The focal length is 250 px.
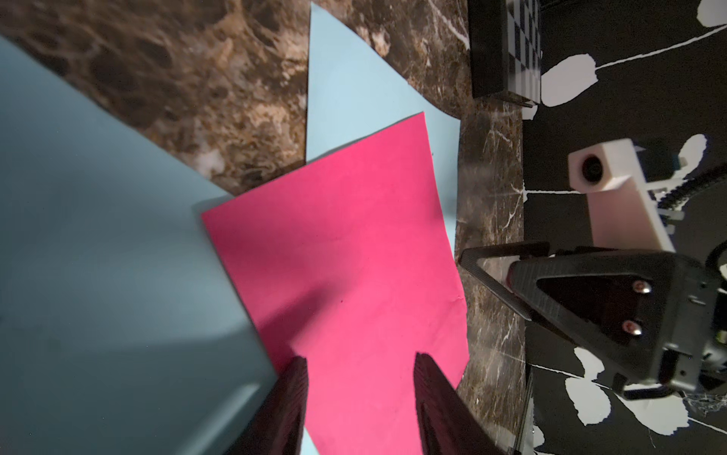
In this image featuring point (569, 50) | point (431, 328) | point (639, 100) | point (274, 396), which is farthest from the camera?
point (569, 50)

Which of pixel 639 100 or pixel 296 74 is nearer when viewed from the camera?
pixel 296 74

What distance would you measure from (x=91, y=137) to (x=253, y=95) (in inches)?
1.65

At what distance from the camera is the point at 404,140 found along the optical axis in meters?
0.151

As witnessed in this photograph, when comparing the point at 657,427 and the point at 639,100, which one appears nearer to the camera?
the point at 639,100

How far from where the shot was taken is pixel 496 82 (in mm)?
233

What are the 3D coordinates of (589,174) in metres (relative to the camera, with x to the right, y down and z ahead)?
(0.168, -0.031, 0.184)

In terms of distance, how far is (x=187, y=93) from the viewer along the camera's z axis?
0.069m

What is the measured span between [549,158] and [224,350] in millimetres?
647

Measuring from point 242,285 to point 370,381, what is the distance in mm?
86

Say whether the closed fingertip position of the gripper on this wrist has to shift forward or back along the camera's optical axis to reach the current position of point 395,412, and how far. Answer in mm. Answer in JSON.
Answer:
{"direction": "forward", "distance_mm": 50}

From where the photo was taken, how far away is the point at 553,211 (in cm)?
53.8

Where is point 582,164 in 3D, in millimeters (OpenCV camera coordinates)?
(166, -38, 187)

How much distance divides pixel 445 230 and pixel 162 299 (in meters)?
0.178

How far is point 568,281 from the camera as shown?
0.161 metres

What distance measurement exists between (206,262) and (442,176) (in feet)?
0.546

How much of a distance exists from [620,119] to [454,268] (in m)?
0.496

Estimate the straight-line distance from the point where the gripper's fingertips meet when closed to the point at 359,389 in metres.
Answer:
0.036

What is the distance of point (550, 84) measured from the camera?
0.503 metres

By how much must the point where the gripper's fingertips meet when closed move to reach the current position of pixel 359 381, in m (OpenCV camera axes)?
(0.001, 0.021, 0.026)

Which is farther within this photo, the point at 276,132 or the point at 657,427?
the point at 657,427

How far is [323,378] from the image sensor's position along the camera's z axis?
0.344ft

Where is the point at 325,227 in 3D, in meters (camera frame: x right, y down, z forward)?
(-0.013, 0.003, 0.105)

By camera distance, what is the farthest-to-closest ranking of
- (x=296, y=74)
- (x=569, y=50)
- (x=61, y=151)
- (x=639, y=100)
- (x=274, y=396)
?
1. (x=569, y=50)
2. (x=639, y=100)
3. (x=296, y=74)
4. (x=274, y=396)
5. (x=61, y=151)

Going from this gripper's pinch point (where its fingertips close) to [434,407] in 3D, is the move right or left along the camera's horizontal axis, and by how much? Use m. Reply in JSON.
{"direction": "right", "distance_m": 0.022}

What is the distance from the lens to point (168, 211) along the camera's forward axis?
66mm

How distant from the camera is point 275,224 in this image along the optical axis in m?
0.088
